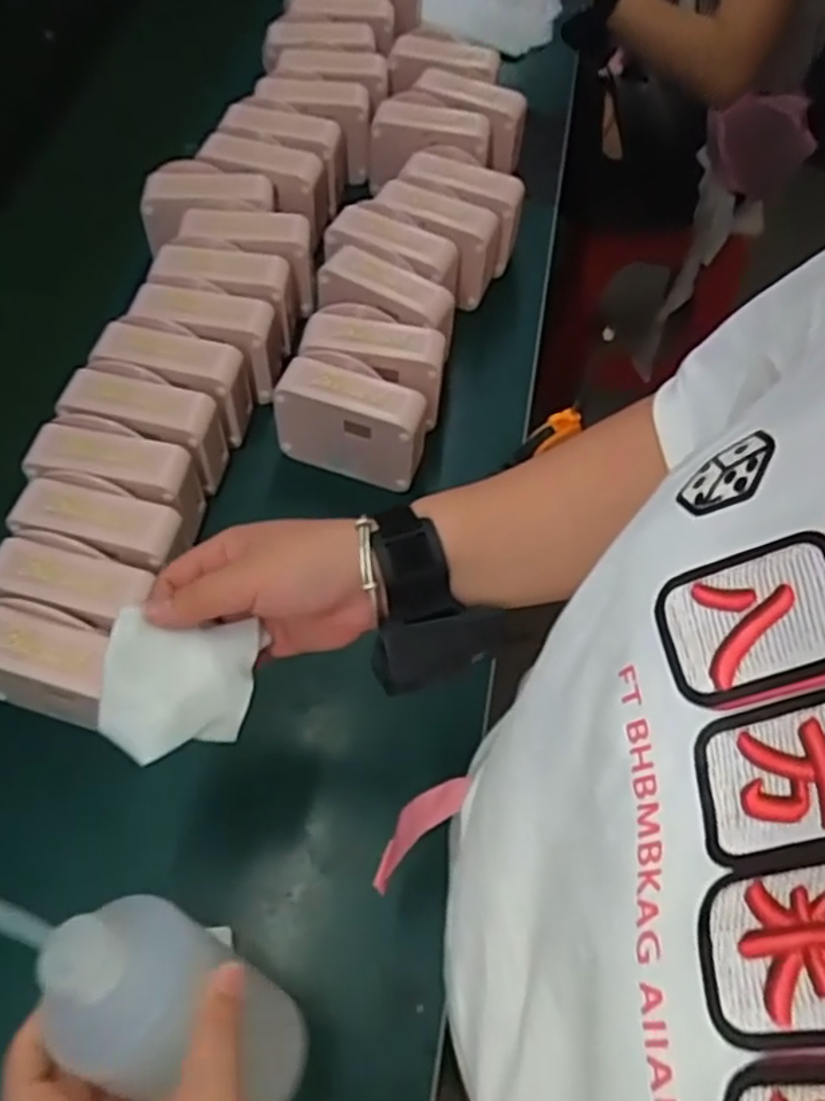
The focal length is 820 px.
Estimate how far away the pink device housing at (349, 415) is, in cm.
73.2
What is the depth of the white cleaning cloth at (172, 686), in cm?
42.3
